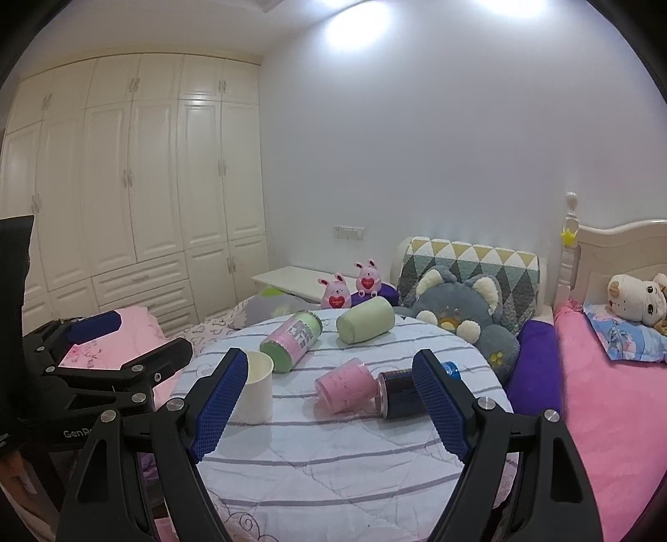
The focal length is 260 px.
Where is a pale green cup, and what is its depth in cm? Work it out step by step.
Position in the image: (366, 320)
Opposite edges: (337, 333), (393, 309)
Apparent size = √((393 - 337)² + (333 - 309)²) = 61 px
Real size ≈ 12.1 cm
Distance = focal length × real size / apparent size = 260 × 12.1 / 61 = 51.6 cm
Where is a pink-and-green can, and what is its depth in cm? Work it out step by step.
Position in the image: (292, 342)
Opposite edges: (279, 327), (305, 353)
Apparent size = √((305 - 279)² + (353 - 327)²) = 37 px
Real size ≈ 6.4 cm
Distance = focal length × real size / apparent size = 260 × 6.4 / 37 = 45.0 cm
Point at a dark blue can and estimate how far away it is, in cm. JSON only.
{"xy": [400, 394], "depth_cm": 29.0}
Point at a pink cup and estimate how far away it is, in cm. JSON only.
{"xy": [344, 385], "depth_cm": 31.7}
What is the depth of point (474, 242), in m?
1.122
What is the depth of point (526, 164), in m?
0.812
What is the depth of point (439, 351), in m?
0.444
